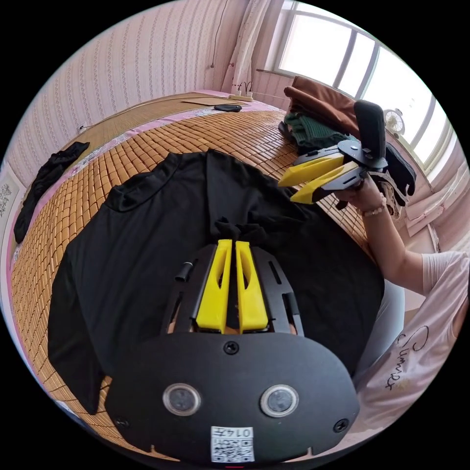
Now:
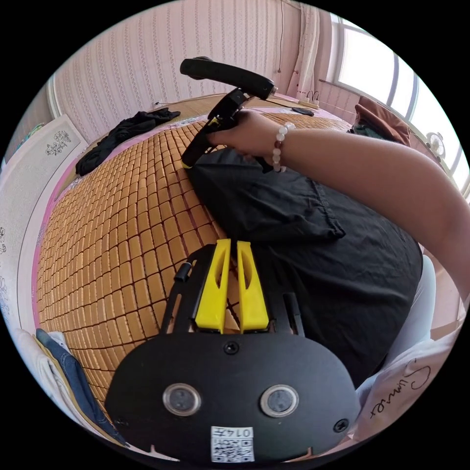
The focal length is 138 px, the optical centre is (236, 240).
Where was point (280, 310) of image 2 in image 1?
on the gripper
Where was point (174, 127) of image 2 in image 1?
[71, 172]
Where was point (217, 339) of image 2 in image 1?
on the gripper
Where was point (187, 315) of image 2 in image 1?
on the gripper
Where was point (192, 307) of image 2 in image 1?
on the gripper
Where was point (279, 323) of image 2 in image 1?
on the gripper
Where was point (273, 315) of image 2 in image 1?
on the gripper
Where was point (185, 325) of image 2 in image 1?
on the gripper
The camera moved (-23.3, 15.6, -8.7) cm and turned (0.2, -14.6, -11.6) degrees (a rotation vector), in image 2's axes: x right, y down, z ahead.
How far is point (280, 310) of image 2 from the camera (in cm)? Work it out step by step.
Match in image 1: it moves with the camera, so can't triangulate
Depth: about 6.6 cm
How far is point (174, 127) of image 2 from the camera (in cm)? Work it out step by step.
Match in image 1: (71, 172)
Lens distortion: too large to triangulate
Depth: about 51.8 cm
